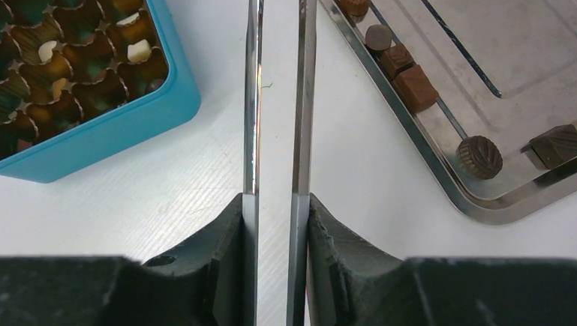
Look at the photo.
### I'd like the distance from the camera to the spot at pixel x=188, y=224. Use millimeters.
The spot at pixel x=188, y=224 sits about 277 mm away.

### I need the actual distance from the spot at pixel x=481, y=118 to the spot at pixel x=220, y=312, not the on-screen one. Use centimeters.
About 27.9 cm, straight-line.

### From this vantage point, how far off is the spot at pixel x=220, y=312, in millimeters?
It's roughly 69 mm from the lens.

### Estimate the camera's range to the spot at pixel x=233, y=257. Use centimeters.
The spot at pixel x=233, y=257 sits about 8.9 cm away.

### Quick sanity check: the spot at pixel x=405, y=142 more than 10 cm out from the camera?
yes

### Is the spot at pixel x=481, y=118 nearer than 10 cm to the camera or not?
no

